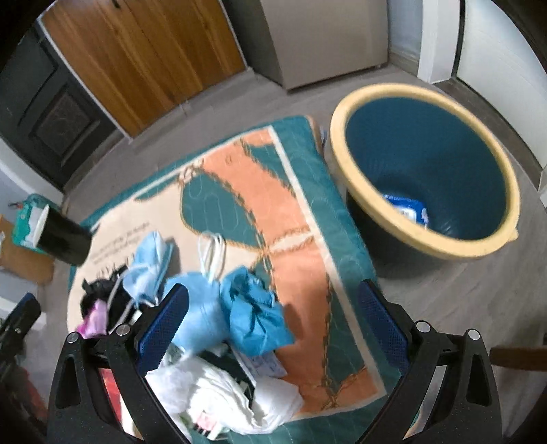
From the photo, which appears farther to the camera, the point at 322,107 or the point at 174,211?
the point at 322,107

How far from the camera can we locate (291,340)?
129mm

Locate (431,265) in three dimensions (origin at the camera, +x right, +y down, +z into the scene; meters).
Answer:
(0.330, 0.084, 0.347)

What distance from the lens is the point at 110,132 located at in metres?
0.98

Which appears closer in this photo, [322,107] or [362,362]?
[362,362]

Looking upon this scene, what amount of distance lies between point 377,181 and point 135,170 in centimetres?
88.0

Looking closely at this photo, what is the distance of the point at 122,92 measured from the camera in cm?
52.9

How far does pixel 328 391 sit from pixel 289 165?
8.87 inches

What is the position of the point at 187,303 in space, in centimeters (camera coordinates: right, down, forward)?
(-4.8, 4.3, 10.3)

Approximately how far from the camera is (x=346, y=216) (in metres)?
0.19

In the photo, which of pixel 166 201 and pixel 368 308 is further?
pixel 166 201

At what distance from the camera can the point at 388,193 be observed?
399 millimetres

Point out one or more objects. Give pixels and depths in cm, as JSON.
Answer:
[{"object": "rug", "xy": [290, 219], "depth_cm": 20.1}]

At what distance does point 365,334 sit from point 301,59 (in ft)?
2.55

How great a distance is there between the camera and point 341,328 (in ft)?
0.49

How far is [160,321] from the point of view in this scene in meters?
0.07

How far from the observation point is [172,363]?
0.429ft
